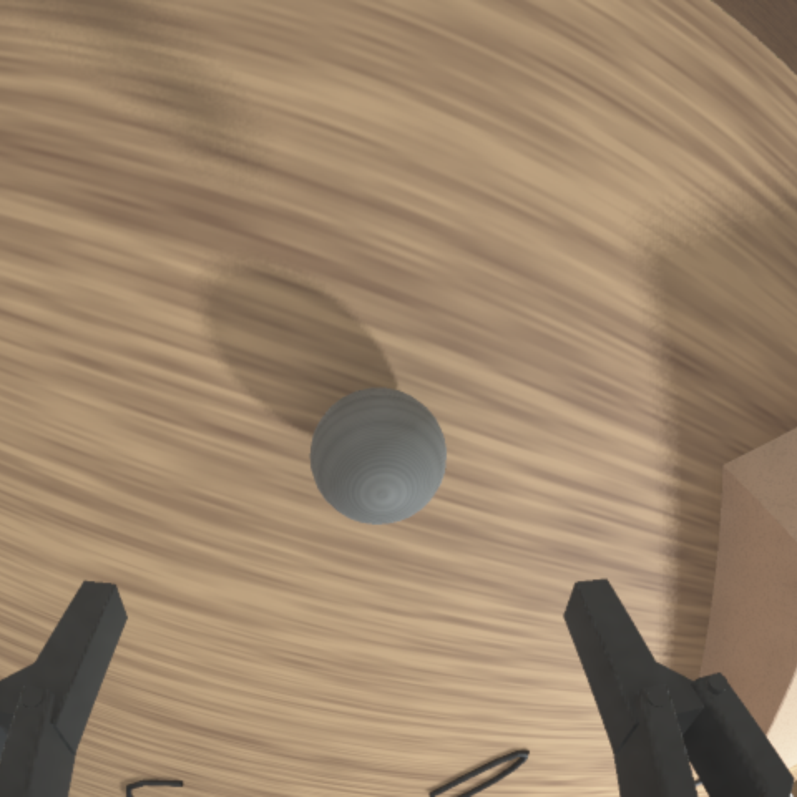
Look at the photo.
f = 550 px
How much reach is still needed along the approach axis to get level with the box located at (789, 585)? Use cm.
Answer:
about 2.5 centimetres
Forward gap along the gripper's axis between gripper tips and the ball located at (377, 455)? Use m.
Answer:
about 0.042 metres
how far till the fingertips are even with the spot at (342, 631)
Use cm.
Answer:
about 8.1 centimetres
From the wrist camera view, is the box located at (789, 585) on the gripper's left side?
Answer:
no
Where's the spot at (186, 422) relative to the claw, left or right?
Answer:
left
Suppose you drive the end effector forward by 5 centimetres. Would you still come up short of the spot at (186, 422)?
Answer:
yes
